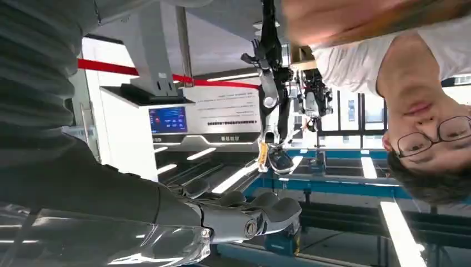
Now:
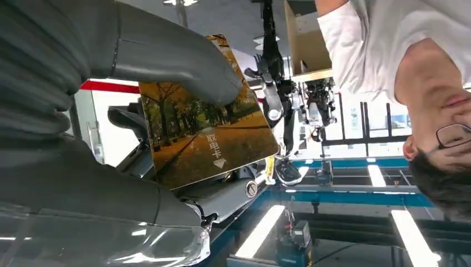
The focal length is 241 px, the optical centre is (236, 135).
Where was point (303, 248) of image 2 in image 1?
[292, 235]
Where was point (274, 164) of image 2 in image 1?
[267, 152]
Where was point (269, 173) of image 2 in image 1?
[262, 161]
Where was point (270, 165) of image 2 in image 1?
[263, 153]
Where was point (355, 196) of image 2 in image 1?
[346, 186]
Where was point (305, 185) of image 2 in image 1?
[298, 174]
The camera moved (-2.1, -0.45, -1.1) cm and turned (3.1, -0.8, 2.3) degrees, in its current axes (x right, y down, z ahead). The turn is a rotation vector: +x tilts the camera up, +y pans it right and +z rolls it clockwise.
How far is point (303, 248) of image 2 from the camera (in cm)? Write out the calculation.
In image 1: (292, 235)
Lens distortion: small
Without the rotation = (292, 235) rotated by (-3.1, 0.8, -2.3) degrees = (301, 249)
Parallax in x = 301 - 303 = -2 px, too small to triangulate
Depth: about 207.5 cm
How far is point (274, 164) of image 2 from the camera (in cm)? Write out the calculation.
In image 1: (267, 152)
Lens distortion: small
Without the rotation = (267, 152) rotated by (-3.1, 0.8, -2.3) degrees = (272, 164)
Parallax in x = 272 - 274 = -2 px, too small to triangulate
Depth: about 213.7 cm
